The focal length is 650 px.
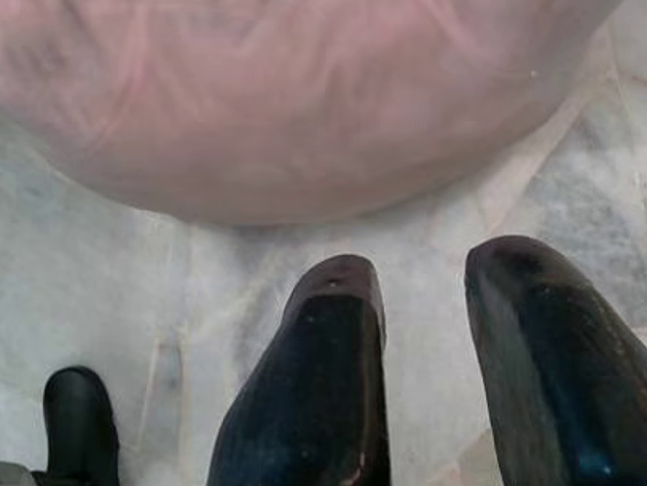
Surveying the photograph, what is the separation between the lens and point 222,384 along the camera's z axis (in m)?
0.669

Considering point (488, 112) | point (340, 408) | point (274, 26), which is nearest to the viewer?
point (340, 408)

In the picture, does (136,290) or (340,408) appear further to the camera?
(136,290)

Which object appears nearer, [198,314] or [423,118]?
[423,118]

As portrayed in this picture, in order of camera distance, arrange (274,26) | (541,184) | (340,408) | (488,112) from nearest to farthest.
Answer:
1. (340,408)
2. (274,26)
3. (488,112)
4. (541,184)

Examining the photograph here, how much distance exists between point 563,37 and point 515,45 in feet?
0.123

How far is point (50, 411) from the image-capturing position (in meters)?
0.648

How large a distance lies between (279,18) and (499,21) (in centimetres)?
12.8

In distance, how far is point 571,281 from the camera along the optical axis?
0.074m

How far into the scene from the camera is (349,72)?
1.259ft

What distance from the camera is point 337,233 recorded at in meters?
0.670

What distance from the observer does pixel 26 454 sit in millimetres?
681

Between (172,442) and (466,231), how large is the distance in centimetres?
37.6

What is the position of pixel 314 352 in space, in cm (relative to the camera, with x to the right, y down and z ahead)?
(-0.1, 1.1, 6.7)

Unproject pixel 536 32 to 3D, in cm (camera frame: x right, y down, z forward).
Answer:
(12.7, -12.7, 38.1)

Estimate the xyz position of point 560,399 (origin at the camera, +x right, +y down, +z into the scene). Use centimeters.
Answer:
(2.3, 1.5, 6.2)

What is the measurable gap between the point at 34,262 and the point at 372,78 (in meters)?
0.481

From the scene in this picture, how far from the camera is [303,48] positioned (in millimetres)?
374

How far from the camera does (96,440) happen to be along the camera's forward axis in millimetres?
630

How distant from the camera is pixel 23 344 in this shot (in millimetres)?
693

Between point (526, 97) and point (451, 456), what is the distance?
1.220 feet

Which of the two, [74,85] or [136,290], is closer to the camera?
[74,85]

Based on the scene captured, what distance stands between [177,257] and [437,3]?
41.8 centimetres
